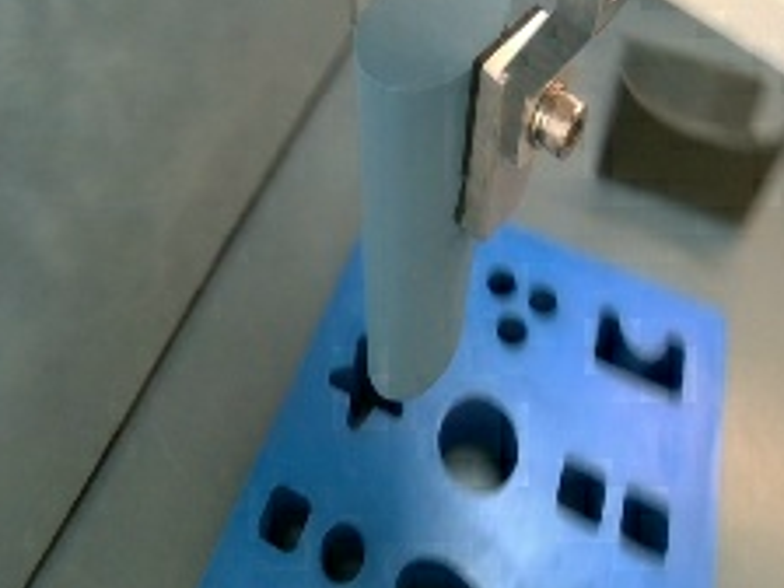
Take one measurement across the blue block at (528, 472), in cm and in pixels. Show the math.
True size ≈ 24.0 cm
Edges: (259, 461), (714, 481)
Size in pixels = √((714 − 259)² + (481 − 461)²) = 455 px
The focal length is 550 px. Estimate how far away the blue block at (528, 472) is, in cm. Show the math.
Depth = focal length × true size / size in pixels = 550 × 24.0 / 455 = 29.0 cm
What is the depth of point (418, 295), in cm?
15.1
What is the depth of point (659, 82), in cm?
47.6
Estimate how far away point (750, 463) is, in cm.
34.1
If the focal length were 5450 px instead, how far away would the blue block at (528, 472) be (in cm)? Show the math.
Depth = focal length × true size / size in pixels = 5450 × 24.0 / 455 = 287.5 cm
